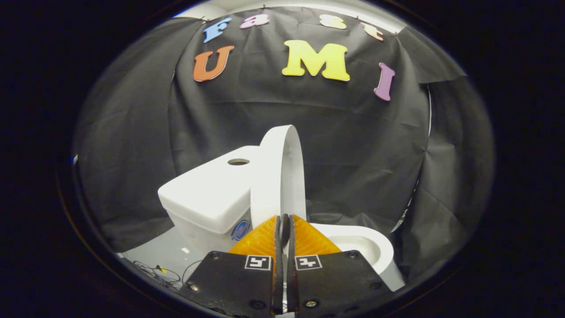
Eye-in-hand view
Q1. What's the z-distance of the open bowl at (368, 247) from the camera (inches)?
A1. 12.9

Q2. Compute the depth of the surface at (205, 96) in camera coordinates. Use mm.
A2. 737

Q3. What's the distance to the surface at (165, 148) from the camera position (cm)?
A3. 72.9

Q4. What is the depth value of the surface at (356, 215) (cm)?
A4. 90.7

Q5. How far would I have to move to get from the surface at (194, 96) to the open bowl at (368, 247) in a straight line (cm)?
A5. 127.6

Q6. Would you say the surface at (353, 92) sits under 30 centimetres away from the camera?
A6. no

